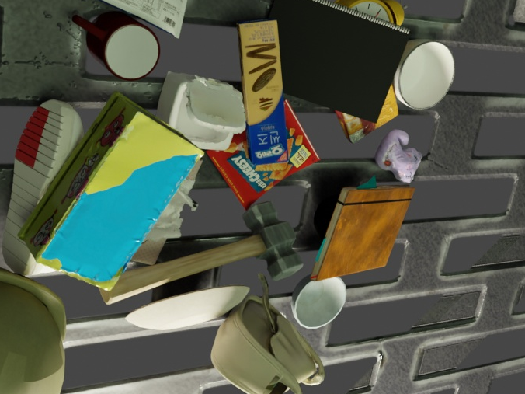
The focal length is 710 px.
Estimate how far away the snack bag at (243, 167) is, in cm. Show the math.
Opposite edges: (224, 181), (304, 130)
Real span ≈ 14.6 cm
Span in pixels = √((304 − 224)² + (181 − 130)²) = 95 px
Depth = focal length × real span / span in pixels = 710 × 14.6 / 95 = 109.1 cm
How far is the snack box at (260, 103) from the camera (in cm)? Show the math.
Opposite edges: (256, 21), (269, 168)
Real span ≈ 21.1 cm
Span in pixels = √((269 − 256)² + (168 − 21)²) = 148 px
Depth = focal length × real span / span in pixels = 710 × 21.1 / 148 = 101.2 cm
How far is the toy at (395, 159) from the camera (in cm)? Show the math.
Opposite edges: (381, 141), (418, 168)
Real span ≈ 7.9 cm
Span in pixels = √((418 − 381)² + (168 − 141)²) = 46 px
Depth = focal length × real span / span in pixels = 710 × 7.9 / 46 = 121.9 cm
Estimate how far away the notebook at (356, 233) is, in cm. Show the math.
Opposite edges: (312, 279), (414, 188)
Real span ≈ 23.2 cm
Span in pixels = √((414 − 312)² + (279 − 188)²) = 137 px
Depth = focal length × real span / span in pixels = 710 × 23.2 / 137 = 120.2 cm
